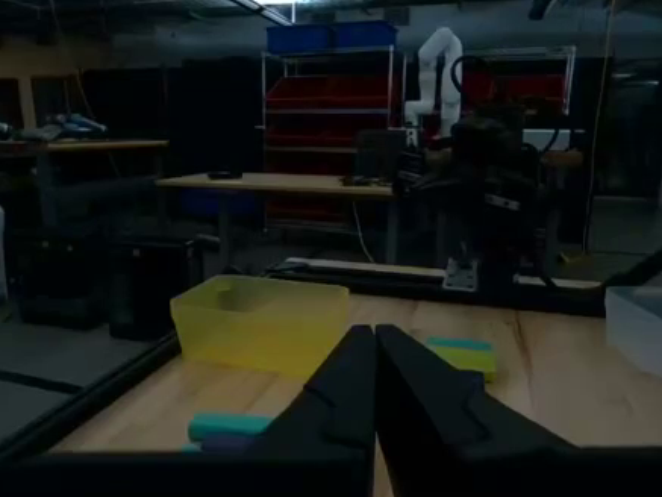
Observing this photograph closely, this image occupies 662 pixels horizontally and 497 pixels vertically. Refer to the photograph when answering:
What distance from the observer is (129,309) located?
2.603 meters

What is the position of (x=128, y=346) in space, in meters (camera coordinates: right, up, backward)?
(-1.044, -0.504, -2.503)

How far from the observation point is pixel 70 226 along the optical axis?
301.6 centimetres

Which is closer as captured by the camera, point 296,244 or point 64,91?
point 296,244

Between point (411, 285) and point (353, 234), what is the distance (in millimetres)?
2642

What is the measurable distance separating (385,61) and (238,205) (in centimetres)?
156.6

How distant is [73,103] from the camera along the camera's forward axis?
14.598 feet

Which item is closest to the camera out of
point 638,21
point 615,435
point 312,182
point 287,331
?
point 615,435

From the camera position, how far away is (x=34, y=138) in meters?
3.418

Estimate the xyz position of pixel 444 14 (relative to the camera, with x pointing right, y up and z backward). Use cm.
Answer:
(100.1, 206.1, -435.8)

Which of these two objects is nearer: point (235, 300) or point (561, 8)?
point (235, 300)

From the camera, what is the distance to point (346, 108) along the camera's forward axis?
3823mm

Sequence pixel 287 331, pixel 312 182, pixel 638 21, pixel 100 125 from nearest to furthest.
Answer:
1. pixel 287 331
2. pixel 312 182
3. pixel 100 125
4. pixel 638 21

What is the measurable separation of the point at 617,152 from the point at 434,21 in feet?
6.484

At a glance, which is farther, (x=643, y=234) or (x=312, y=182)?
(x=643, y=234)

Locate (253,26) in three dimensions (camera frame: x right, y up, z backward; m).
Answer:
(-0.697, 1.999, -4.460)

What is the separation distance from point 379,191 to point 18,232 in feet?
7.010

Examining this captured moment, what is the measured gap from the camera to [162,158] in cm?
397.9

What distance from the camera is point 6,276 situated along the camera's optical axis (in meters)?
3.073

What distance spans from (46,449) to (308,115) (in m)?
3.704

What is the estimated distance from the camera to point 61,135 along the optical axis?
3541 mm

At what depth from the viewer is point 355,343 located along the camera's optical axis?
9.3 cm

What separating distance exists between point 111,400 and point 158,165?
3810 millimetres
